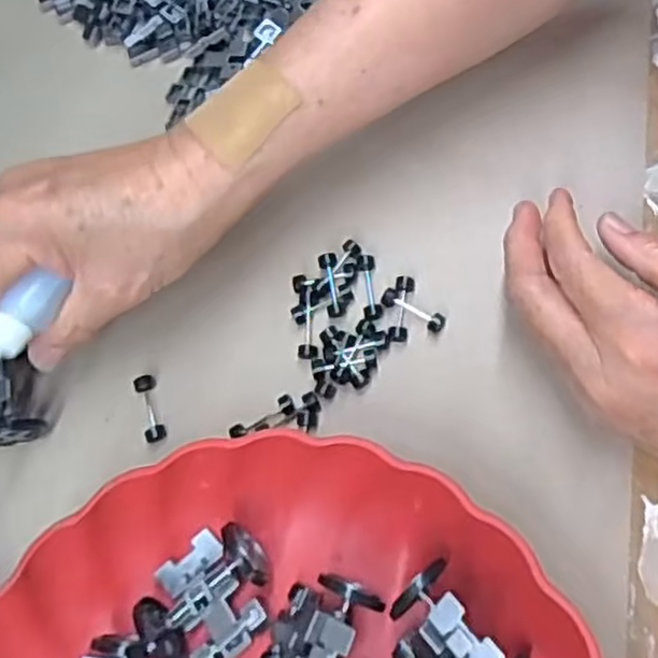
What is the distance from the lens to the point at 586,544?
316mm

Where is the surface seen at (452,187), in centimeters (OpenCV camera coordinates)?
(6.3, -7.3, 36.6)

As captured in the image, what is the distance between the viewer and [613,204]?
0.349m

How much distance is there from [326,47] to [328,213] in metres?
0.094

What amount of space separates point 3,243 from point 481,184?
21.4 centimetres

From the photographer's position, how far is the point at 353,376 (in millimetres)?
345

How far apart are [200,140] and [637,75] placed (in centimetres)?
22.8

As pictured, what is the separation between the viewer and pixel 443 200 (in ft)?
1.198

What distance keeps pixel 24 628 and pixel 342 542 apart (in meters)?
0.122

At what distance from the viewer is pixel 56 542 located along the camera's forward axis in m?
0.317

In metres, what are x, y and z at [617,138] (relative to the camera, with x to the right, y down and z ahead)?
(0.147, -0.097, 0.355)

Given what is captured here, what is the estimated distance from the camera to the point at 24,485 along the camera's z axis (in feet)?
1.250

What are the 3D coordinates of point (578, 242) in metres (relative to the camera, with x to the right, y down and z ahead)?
(0.100, -0.036, 0.289)

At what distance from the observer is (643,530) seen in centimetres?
31.1

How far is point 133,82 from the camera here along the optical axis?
440 mm

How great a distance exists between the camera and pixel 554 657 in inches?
11.47
